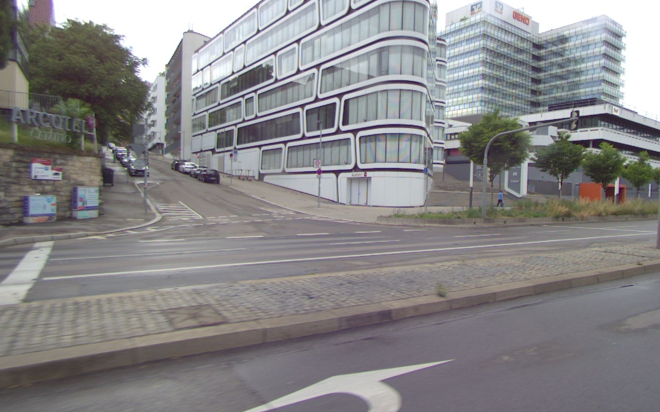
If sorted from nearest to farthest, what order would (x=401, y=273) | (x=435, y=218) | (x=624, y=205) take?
(x=401, y=273), (x=435, y=218), (x=624, y=205)

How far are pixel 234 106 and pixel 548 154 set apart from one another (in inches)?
1686

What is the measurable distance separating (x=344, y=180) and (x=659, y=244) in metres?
29.1

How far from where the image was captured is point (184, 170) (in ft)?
177

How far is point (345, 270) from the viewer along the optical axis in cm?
730

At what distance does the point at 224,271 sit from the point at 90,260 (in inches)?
139

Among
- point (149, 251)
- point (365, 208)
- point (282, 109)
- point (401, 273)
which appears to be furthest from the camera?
point (282, 109)

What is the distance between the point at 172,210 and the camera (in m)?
23.4

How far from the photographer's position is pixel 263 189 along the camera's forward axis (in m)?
38.8

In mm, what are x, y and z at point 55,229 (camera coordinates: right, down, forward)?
(-9437, 767, 14723)

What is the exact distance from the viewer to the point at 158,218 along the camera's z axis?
2003 cm

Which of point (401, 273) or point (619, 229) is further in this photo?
point (619, 229)

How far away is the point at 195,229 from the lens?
1676 cm

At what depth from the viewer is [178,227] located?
665 inches

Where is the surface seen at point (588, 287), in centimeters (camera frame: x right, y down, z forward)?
(446, 135, 718)

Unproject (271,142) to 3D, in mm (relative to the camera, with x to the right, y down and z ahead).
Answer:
(-7016, -7336, 50910)

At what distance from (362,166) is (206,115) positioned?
134 ft

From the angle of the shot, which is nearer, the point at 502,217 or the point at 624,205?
the point at 502,217

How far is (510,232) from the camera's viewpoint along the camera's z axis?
17.6m

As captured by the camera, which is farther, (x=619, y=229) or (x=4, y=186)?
(x=619, y=229)

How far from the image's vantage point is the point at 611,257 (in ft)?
30.1

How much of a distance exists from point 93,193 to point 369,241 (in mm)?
13779

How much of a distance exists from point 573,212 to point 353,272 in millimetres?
29250
